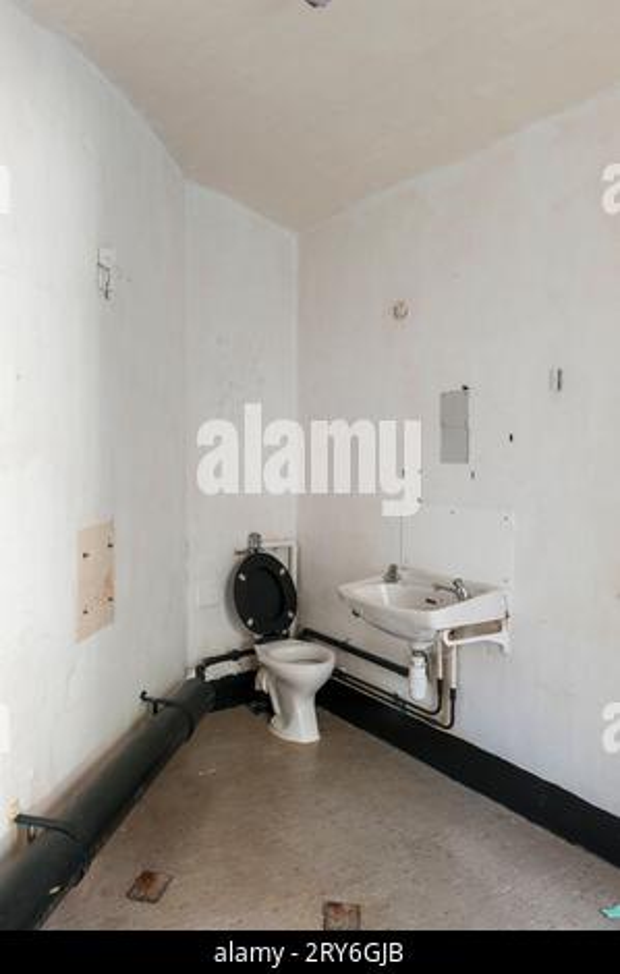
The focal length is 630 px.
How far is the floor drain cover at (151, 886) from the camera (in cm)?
184.5
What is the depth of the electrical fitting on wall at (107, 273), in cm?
209.2
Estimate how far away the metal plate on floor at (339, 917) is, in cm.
173.4
